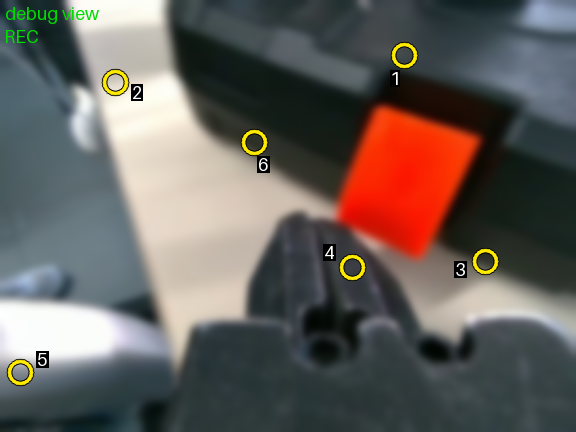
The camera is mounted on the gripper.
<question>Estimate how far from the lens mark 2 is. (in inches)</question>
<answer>8.3</answer>
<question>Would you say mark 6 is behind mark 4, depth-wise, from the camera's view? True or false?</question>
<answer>True.</answer>
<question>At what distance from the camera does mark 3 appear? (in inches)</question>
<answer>4.9</answer>
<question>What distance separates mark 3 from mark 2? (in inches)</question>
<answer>8.4</answer>
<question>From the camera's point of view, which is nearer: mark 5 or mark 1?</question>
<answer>mark 1</answer>
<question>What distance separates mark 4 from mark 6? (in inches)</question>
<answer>3.7</answer>
